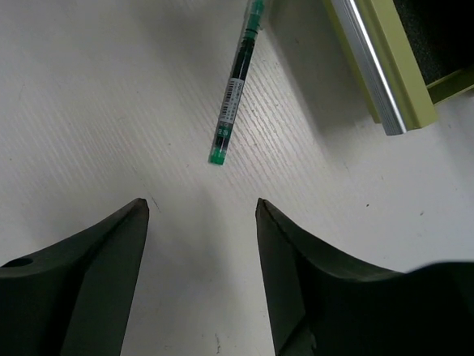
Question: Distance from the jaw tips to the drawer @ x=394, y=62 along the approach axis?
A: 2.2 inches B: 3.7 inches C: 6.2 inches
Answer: A

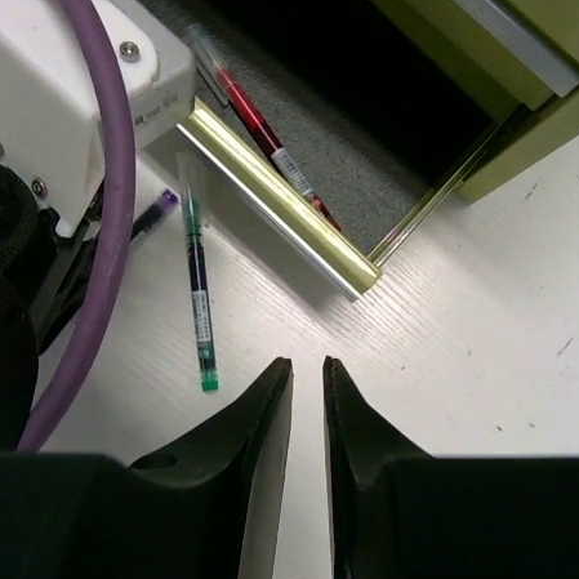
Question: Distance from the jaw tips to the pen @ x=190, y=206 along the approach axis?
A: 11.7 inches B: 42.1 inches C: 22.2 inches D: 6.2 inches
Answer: D

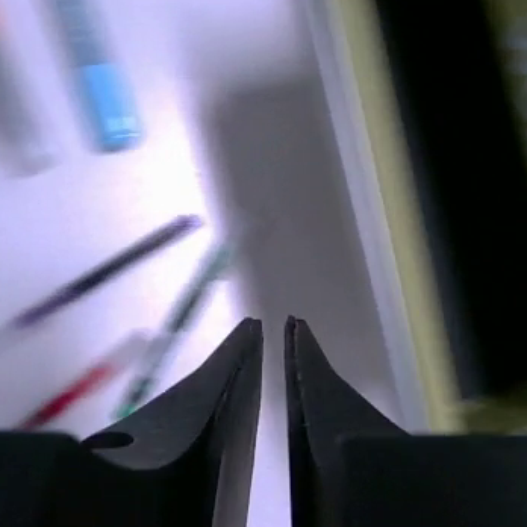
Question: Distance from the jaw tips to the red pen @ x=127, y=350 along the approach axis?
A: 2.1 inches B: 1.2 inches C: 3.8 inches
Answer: C

